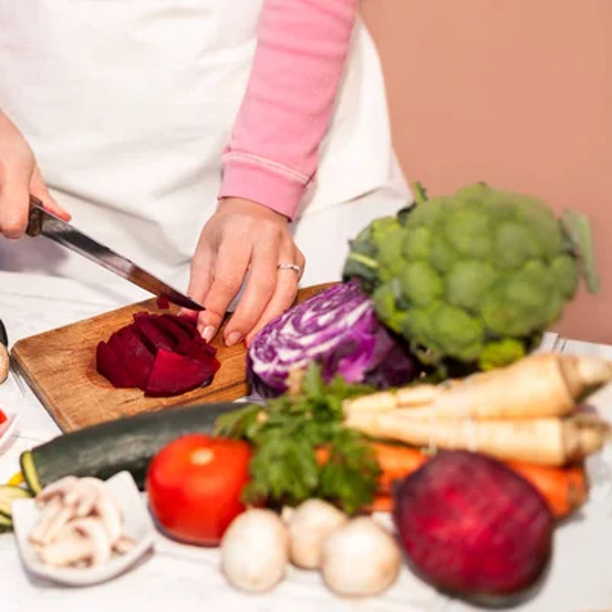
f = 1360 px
Jaw opening for the green zucchini at (117, 445)? In cm, please. -> 5.9 cm or so.
Which one's nearer, the parsley sprig at (306, 445) or the knife at (100, 254)? -> I'd say the parsley sprig.
Can you estimate how far the green zucchini at (117, 445) is from the parsley sprig at (306, 445)? In cm, please. -> I'd say 16.7 cm.
I need the width of the parsley sprig at (306, 445). In cm, please. -> 11.4 cm or so.
